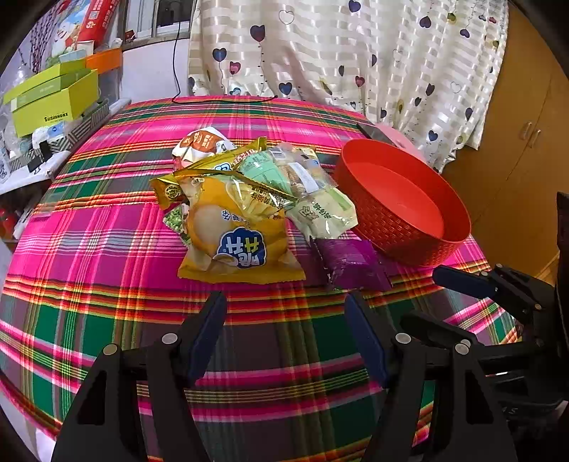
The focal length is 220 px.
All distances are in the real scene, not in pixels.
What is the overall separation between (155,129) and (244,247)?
0.359 m

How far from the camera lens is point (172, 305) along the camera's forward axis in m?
0.155

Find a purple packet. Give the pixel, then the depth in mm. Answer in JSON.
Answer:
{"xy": [352, 263], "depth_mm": 171}

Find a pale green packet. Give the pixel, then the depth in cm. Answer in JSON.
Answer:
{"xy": [324, 213], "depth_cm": 21.8}

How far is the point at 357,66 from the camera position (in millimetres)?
573

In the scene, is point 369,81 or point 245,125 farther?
point 369,81

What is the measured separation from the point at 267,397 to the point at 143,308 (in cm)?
11.9

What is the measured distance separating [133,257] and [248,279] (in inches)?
4.51

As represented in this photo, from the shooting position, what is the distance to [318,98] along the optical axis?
60.3 centimetres

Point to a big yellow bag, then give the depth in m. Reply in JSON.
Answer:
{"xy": [235, 235], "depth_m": 0.152}

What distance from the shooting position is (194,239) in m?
0.158

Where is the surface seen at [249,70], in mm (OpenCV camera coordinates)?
(-109, -555, 560)

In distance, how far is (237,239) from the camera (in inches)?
6.00

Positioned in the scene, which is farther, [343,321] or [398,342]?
[343,321]

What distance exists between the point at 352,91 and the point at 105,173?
0.806 metres

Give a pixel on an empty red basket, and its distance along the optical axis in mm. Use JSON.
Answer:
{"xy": [420, 242], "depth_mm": 189}

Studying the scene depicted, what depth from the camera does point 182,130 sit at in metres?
0.342

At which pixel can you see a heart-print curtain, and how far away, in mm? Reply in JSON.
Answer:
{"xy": [356, 64], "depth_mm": 561}

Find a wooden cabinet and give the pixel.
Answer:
[526, 142]

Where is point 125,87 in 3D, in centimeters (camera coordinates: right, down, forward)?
(-58.0, -55.8, 49.9)

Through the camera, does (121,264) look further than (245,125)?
No

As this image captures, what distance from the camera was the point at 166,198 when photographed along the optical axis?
0.618 ft

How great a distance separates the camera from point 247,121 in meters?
0.396
